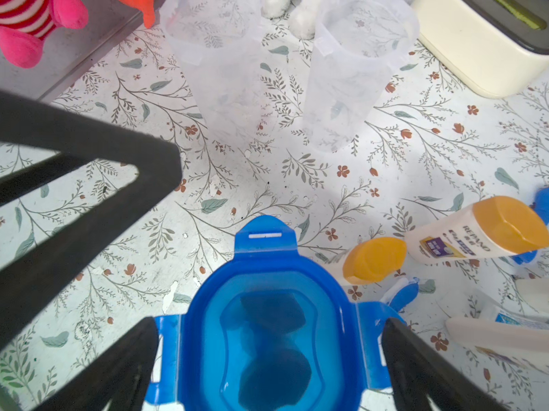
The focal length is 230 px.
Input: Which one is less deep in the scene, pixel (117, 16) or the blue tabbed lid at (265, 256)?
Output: the blue tabbed lid at (265, 256)
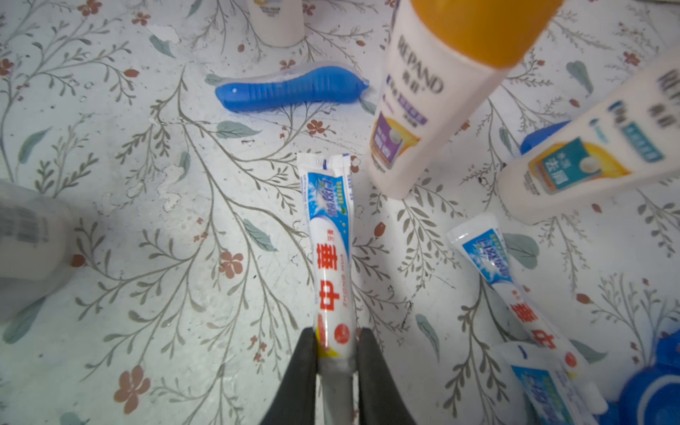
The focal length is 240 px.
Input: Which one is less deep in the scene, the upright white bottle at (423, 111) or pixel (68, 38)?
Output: the upright white bottle at (423, 111)
